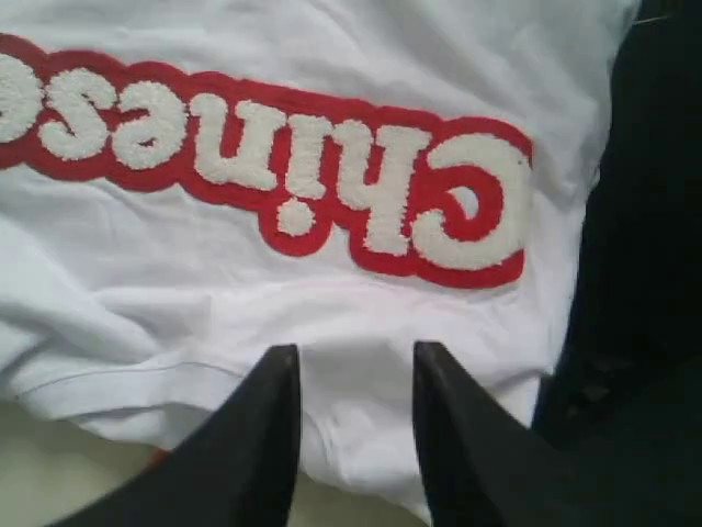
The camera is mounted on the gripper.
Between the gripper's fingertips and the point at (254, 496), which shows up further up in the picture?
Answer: the gripper's fingertips
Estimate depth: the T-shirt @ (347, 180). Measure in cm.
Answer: approx. 27.1 cm
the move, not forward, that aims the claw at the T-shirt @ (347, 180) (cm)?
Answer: left 0.3 cm; up 0.4 cm
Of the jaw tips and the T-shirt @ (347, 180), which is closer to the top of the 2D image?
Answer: the T-shirt @ (347, 180)
